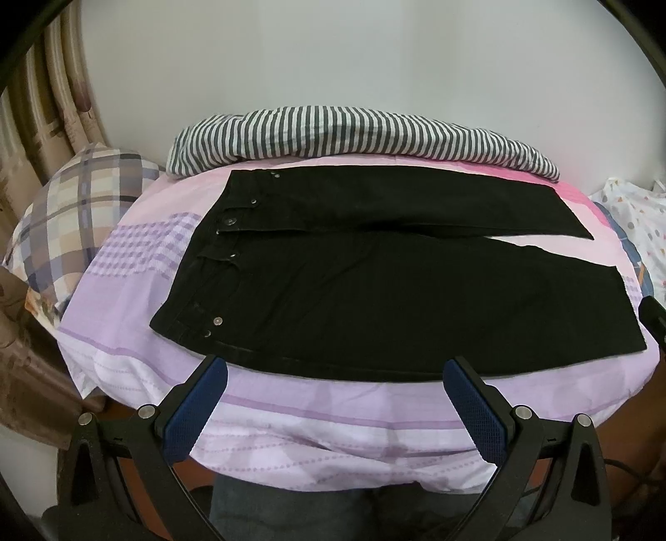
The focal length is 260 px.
**the surface at (374, 394) further from lens than the surface at (320, 171)**
no

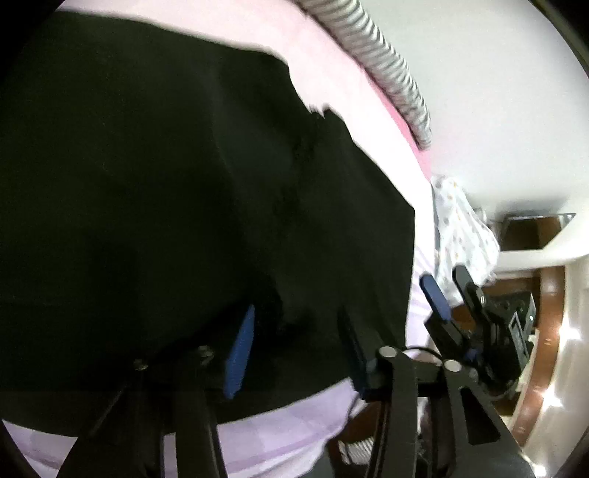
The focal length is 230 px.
**the surface at (296, 189) further from lens than the surface at (132, 126)**
yes

